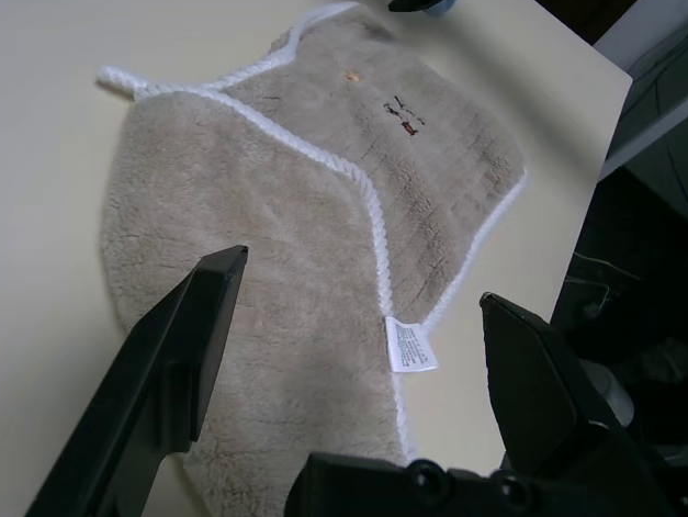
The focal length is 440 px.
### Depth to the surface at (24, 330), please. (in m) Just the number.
0.177

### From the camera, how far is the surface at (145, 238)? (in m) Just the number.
0.211

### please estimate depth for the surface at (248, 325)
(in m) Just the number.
0.208

